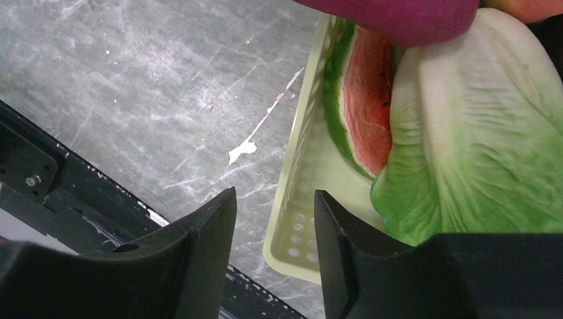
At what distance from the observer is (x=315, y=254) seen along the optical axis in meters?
0.229

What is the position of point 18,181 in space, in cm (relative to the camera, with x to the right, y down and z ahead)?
(-29.7, 2.6, 31.6)

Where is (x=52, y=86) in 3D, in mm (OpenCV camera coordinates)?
(-231, -70, 281)

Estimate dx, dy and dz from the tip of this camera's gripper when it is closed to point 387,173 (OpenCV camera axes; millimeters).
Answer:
(80, -7, 63)

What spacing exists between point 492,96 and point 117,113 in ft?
1.002

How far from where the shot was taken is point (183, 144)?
11.15 inches

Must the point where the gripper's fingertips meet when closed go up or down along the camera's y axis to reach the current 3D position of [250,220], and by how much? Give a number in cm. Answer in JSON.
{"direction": "down", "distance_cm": 4.7}

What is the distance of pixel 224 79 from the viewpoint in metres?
0.255

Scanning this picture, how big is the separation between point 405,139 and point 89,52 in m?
0.285

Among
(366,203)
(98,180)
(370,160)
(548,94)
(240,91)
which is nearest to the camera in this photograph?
(548,94)

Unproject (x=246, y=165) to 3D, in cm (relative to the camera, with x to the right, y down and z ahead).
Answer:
(-3.9, 0.7, 28.2)

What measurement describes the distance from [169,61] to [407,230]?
240mm

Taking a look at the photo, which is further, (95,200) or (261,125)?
(95,200)

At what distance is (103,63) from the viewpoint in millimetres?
265

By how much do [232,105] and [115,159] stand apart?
144 millimetres

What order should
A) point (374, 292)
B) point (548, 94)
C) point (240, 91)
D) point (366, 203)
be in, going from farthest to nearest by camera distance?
point (366, 203) → point (240, 91) → point (548, 94) → point (374, 292)

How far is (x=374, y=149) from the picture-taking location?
22.2cm

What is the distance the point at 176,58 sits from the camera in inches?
10.02

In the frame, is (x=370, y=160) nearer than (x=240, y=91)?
Yes

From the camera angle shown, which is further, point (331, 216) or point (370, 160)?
point (370, 160)

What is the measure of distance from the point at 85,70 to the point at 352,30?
247mm

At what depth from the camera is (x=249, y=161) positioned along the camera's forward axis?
28.0 cm

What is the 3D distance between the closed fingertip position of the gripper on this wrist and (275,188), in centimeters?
13.8

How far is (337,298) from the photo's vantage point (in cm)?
8.4

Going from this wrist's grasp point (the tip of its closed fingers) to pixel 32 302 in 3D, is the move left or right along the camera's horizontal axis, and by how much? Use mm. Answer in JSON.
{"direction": "left", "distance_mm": 25}

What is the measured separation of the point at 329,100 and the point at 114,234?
29.2 centimetres

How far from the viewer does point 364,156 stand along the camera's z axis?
217 millimetres
